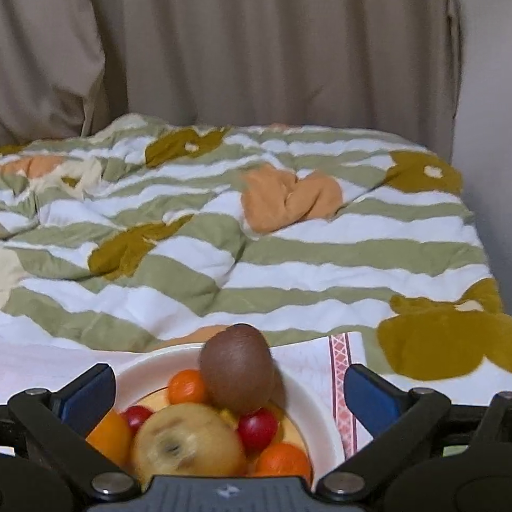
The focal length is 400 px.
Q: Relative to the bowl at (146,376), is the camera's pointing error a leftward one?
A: no
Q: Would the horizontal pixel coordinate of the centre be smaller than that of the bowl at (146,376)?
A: no
